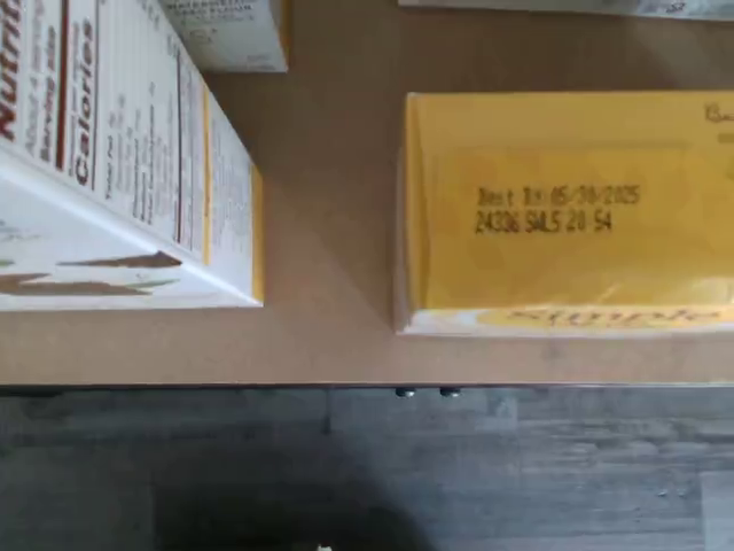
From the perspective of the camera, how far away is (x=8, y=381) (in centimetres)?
26.3

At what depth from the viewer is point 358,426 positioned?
967mm

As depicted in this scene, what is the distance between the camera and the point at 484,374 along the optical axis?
0.262 m

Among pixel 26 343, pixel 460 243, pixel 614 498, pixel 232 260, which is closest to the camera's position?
pixel 460 243

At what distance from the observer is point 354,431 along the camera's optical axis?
96.6 centimetres

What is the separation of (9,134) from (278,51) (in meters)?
0.190

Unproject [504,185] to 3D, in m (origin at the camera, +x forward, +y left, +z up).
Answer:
(0.133, -0.024, 0.020)

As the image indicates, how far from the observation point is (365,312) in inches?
10.45

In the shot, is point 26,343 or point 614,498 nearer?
point 26,343

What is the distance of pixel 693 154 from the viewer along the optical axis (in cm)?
13.8

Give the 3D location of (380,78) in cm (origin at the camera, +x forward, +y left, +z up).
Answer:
(27.5, -0.1, 8.3)

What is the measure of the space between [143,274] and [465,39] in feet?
0.567

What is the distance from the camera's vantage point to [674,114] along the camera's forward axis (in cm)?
14.1

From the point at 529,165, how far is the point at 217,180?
9.0 centimetres

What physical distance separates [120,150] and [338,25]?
181 mm

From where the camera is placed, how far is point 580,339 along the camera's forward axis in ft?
0.866

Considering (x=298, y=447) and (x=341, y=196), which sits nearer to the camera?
(x=341, y=196)

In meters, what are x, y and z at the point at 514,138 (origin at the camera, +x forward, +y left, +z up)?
(0.136, -0.027, 0.029)

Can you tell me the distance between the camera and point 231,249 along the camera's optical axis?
0.204 m

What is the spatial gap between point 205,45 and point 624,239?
176mm

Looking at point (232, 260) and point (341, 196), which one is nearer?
point (232, 260)

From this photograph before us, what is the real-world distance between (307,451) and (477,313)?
0.860 metres

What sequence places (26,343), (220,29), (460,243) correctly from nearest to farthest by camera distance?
1. (460,243)
2. (220,29)
3. (26,343)
